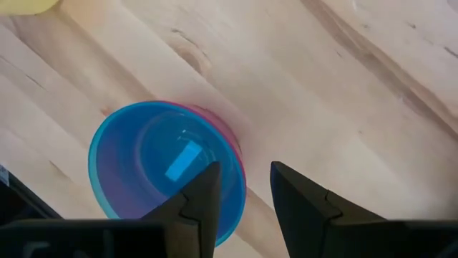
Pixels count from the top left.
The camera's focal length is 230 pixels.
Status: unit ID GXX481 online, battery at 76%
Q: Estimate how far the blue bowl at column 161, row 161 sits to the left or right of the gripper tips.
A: 7.0 cm left
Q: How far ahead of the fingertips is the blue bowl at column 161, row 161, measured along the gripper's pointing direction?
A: 8.8 cm
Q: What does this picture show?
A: A blue cup or bowl with a pink one partly visible beneath it sits on a light wooden surface, with dark gripper fingers in front and part of a yellow object in the top left corner.
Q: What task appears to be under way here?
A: The gripper seems to be grasping or placing a blue cup that is together with a pink one.
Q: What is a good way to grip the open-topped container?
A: Pinch its rim gently
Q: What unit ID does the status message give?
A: GXX481
